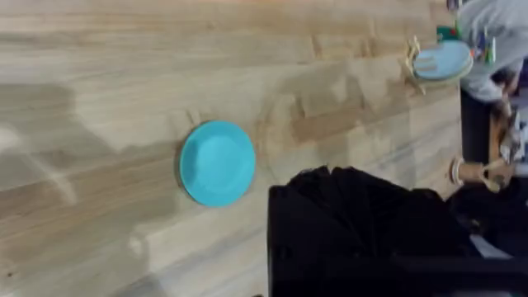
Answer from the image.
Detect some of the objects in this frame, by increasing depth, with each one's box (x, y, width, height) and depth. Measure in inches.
- light blue plate: [180, 120, 76, 87]; 15.8 in
- light blue plate: [413, 40, 59, 40]; 27.3 in

